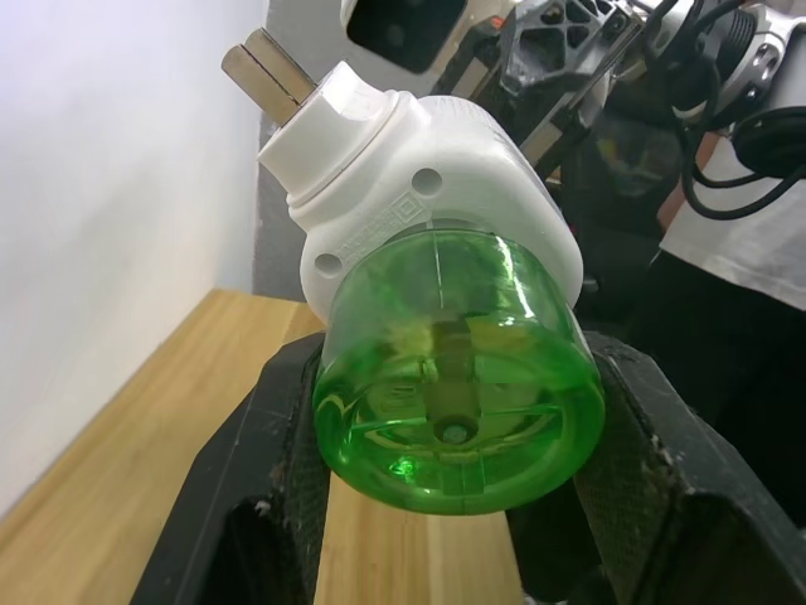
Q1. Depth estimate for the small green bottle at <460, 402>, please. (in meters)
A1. 0.068

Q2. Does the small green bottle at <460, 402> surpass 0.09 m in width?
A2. No.

